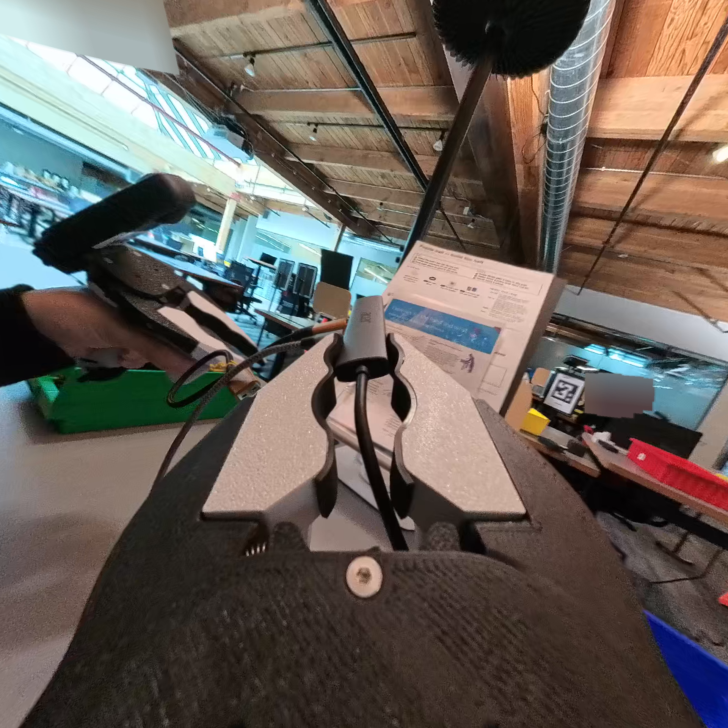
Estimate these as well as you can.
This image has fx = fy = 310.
What is the direct line distance between the surface at (715, 175) and the surface at (712, 605) (feet)? Answer in JSON.
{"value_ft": 12.4}
State how much farther from the camera the surface at (706, 600) is than the surface at (78, 537). Answer in feet. Answer in JSON.
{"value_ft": 5.9}
What's the additional depth of the surface at (574, 174) compared with the surface at (712, 605) (feet)? Answer in JSON.
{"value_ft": 2.0}
Less than 19 ft from the camera: is that where the surface at (611, 204) is? Answer in JSON.
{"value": true}
From where this photo was taken, how far away is the surface at (715, 175) (feet)? Answer in JSON.
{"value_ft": 9.9}
How far would I have to move to get from the surface at (706, 600) to the surface at (574, 174) in a straight line (feet)? Answer in JSON.
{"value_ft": 11.0}
What depth does the camera see the surface at (642, 225) at (feet)? Answer in JSON.
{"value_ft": 13.9}
